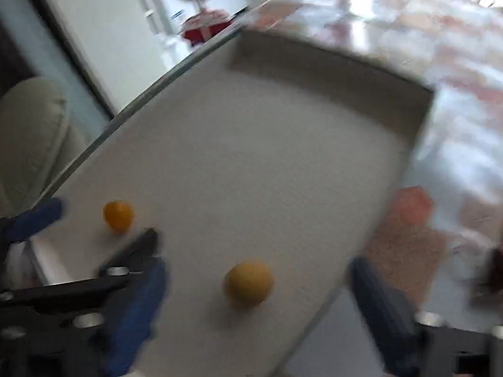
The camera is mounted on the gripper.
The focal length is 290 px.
**Question:** If someone looks at a mirrored copy of this photo, which side, right or left, should they search for the orange fruit at (x=118, y=216)?
**Answer:** Right

**Question:** Suppose the gripper picks items starting from the bottom of the frame and working up. Which of the dull yellow fruit at (x=249, y=282) or the orange fruit at (x=118, y=216) does it pick first?
**Answer:** The dull yellow fruit

**Question:** Would a block dropped immediately to the image-right of the orange fruit at (x=118, y=216) crowd the space between the orange fruit at (x=118, y=216) and the dull yellow fruit at (x=249, y=282)?
**Answer:** Yes

